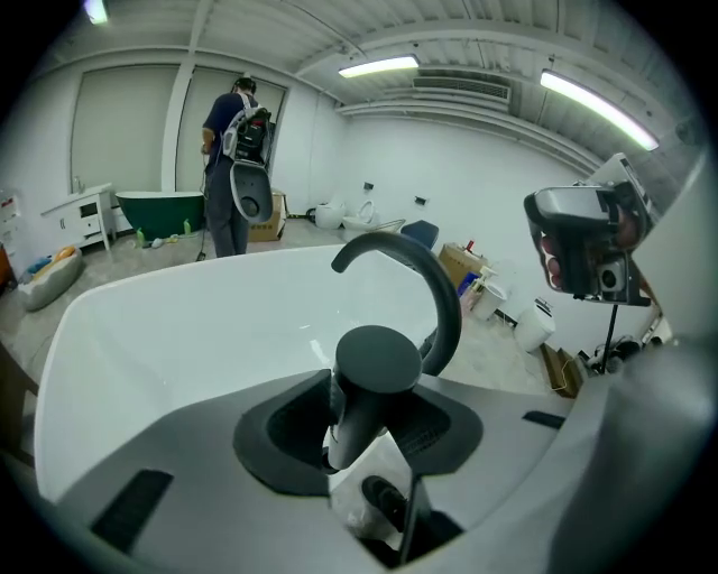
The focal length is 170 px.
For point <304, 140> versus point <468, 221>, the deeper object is point <304, 140>.
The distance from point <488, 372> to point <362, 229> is 275 cm.
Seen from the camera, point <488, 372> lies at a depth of 121 cm.
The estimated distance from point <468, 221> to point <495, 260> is 73 cm.
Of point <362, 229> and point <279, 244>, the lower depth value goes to point <279, 244>.
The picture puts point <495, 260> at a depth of 209 cm.
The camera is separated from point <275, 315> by 83 cm.
